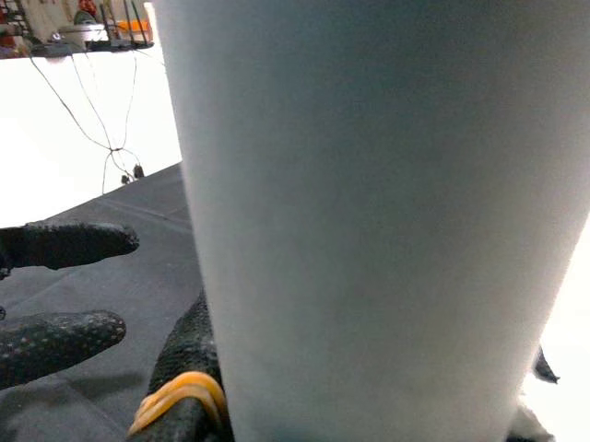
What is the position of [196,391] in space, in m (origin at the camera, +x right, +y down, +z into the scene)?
(-0.017, 0.029, 0.061)

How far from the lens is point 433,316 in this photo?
0.171 ft

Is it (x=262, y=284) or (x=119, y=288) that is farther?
(x=119, y=288)

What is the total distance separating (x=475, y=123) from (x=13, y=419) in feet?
0.901

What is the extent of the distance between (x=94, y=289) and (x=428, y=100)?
33.8cm

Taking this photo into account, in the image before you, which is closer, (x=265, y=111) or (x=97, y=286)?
(x=265, y=111)

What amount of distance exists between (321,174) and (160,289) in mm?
297

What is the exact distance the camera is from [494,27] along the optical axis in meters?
0.040

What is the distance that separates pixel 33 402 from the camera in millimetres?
217

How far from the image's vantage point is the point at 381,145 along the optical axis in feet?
0.144

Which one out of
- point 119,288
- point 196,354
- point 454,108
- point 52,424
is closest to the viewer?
point 454,108

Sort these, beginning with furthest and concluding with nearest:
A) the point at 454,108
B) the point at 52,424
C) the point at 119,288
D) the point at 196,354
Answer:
the point at 119,288 > the point at 52,424 > the point at 196,354 > the point at 454,108

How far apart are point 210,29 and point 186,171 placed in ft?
0.073

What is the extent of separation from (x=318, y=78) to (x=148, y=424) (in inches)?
2.21

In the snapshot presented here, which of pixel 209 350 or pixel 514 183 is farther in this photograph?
pixel 209 350

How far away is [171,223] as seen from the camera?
429 millimetres

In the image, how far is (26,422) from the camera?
207 millimetres

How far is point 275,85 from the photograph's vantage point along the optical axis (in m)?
0.044

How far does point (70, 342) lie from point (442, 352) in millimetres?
149

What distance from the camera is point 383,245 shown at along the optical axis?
48 mm

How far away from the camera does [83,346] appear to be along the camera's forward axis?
153 millimetres

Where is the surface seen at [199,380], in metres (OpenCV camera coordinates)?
(-0.016, 0.027, 0.062)

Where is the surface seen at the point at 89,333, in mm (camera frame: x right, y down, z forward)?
(-88, 49, 157)
